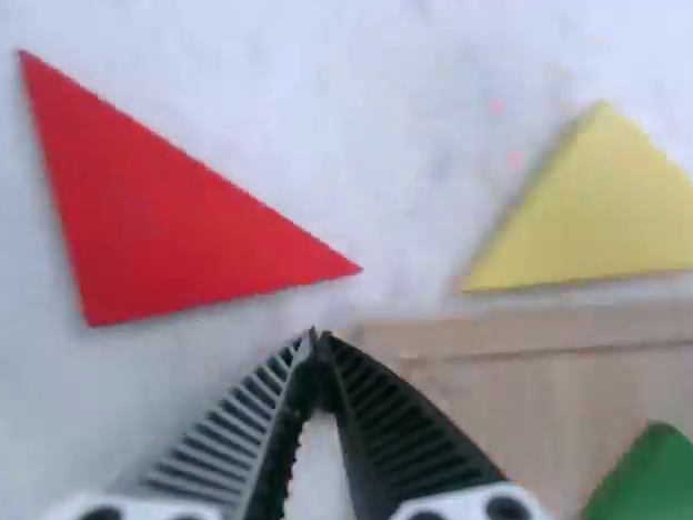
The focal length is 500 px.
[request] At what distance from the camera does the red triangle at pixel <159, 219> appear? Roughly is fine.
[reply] 12 centimetres, roughly.
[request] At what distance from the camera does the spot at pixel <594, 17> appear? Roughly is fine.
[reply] 15 centimetres, roughly.
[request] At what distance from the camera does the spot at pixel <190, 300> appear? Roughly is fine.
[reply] 12 centimetres, roughly.
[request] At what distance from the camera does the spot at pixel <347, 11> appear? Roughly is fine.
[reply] 14 centimetres, roughly.
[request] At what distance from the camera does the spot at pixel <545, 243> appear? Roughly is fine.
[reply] 14 centimetres, roughly.
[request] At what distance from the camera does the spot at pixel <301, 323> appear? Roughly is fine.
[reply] 13 centimetres, roughly.
